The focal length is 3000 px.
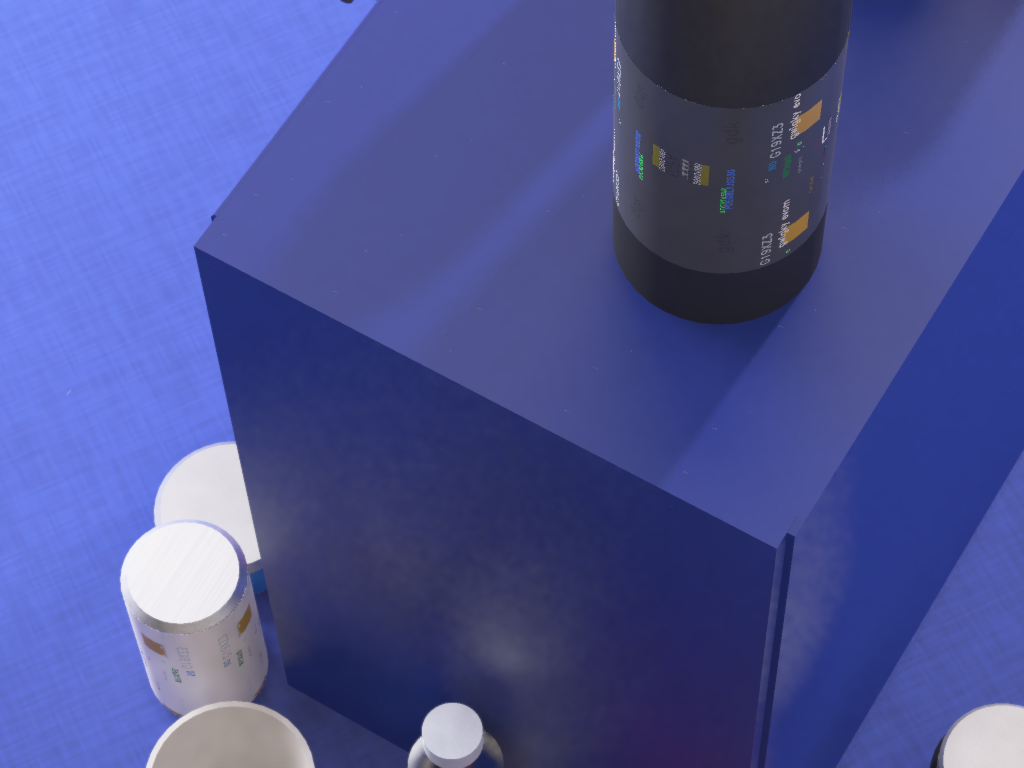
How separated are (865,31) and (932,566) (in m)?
0.389

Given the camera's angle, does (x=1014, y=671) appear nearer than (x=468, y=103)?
No

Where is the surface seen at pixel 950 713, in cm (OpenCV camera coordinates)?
(23.9, 18.0, 163.7)

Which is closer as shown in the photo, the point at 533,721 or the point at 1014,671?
the point at 533,721

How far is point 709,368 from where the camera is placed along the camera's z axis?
1.227 m

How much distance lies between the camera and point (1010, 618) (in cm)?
166.4

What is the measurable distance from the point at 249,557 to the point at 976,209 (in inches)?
21.50

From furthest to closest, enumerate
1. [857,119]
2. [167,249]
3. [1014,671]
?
[167,249] > [1014,671] > [857,119]

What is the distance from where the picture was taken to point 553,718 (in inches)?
57.88

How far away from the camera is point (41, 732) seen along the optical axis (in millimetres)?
1644

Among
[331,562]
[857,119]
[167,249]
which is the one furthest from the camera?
[167,249]

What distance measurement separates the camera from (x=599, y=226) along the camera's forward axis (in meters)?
1.262

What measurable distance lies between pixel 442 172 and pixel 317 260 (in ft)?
0.222

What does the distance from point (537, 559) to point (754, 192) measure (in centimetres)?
24.3

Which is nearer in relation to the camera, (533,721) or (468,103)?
(468,103)

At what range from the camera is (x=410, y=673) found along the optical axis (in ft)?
5.024

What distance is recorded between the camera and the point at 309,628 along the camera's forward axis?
1561 millimetres

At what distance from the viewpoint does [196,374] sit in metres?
1.753

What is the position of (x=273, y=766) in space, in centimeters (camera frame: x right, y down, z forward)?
(-12.7, 20.4, 160.1)

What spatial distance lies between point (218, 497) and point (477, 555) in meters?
0.348

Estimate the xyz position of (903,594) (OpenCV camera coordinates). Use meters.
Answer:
(0.202, 0.108, 1.547)

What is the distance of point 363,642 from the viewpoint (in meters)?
1.533

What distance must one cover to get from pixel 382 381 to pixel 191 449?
19.03 inches
